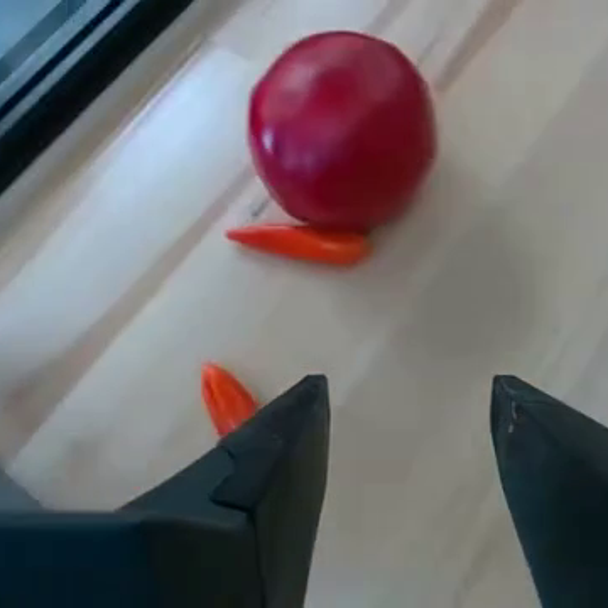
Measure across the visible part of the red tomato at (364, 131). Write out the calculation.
True size: about 6.4 cm
Opposite edges: (249, 131), (436, 131)
Apparent size = 436 - 249 = 187 px
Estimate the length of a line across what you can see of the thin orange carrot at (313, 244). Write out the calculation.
True size: about 5.7 cm
Opposite edges: (227, 232), (369, 253)
Apparent size = sqrt((369 - 227)^2 + (253 - 232)^2) = 144 px
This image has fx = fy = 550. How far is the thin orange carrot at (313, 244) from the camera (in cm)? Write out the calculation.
Depth = focal length * true size / apparent size = 550 * 5.7 / 144 = 21.8 cm
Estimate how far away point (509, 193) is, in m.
0.216
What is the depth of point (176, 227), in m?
0.228
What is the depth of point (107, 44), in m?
0.252
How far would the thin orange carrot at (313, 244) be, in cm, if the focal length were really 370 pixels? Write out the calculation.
Depth = focal length * true size / apparent size = 370 * 5.7 / 144 = 14.6 cm
